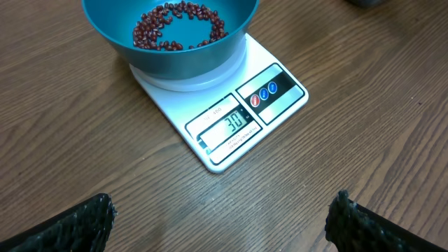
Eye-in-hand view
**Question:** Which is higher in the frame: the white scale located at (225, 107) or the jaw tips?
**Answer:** the white scale located at (225, 107)

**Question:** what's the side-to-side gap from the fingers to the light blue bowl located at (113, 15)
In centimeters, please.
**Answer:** left: 11.7 cm

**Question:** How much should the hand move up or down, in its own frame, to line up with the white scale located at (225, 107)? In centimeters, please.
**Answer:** down: 2.0 cm

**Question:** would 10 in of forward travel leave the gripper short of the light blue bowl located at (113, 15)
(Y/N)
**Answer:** N

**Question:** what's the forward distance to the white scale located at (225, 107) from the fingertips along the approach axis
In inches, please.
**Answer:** 6.6 in

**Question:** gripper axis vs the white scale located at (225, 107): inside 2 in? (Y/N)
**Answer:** Y

